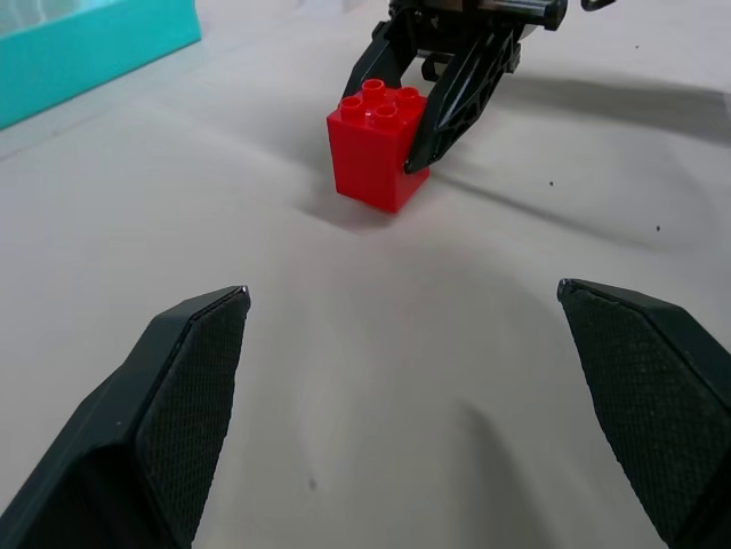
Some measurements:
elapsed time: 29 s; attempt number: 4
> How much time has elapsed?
The elapsed time is 29 seconds.
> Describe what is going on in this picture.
A black gripper near the top of the view is holding a red toy block over a pale, smooth surface. Two dark, textured gripper fingers reach in from the lower left and lower right with nothing between them. Part of a teal object shows in the upper left corner.
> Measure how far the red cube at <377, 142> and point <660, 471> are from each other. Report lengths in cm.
13.8
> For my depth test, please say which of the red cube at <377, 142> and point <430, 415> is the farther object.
red cube at <377, 142>
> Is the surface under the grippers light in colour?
Yes, it is pale.
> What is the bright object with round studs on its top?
It is a red toy building block.
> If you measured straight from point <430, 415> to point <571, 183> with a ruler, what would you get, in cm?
13.5
